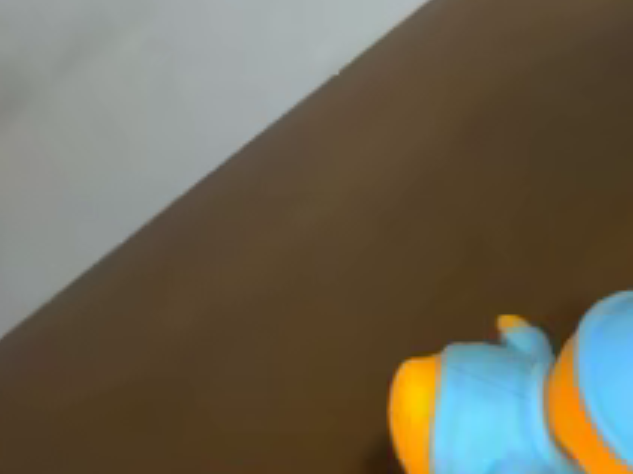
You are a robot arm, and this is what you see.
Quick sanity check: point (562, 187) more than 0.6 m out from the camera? no
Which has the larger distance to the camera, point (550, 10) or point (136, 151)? point (136, 151)
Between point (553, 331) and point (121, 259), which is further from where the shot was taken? point (121, 259)
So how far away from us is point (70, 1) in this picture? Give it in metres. approximately 0.59 m
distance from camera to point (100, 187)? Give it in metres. approximately 0.65 m
